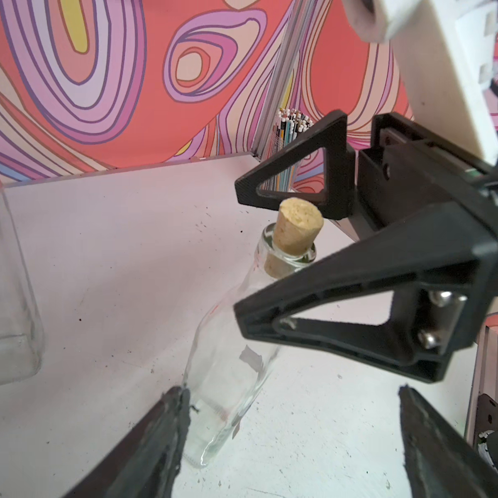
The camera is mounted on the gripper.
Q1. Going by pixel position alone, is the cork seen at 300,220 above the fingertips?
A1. Yes.

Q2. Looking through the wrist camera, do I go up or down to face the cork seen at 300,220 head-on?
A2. Up, in the image.

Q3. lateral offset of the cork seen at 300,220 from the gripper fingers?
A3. It's 5mm right.

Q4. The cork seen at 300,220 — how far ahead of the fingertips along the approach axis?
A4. 58mm.

